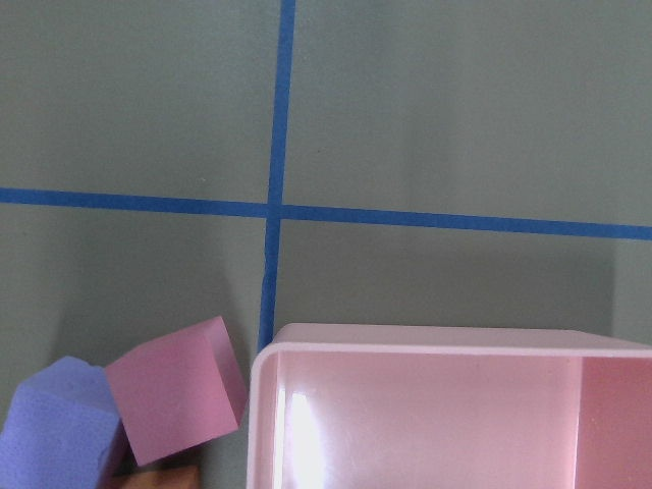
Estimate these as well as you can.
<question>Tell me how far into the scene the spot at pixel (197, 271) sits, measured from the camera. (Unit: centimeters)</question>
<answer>32.1 centimeters</answer>
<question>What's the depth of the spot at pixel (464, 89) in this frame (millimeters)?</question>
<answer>332 millimeters</answer>
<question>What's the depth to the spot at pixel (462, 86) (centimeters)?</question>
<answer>33.1 centimeters</answer>
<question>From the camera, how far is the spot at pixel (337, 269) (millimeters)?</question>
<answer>328 millimeters</answer>
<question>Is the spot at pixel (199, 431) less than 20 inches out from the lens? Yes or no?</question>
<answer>yes</answer>
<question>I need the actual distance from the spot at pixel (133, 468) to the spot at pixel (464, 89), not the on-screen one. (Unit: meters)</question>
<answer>0.346 meters</answer>
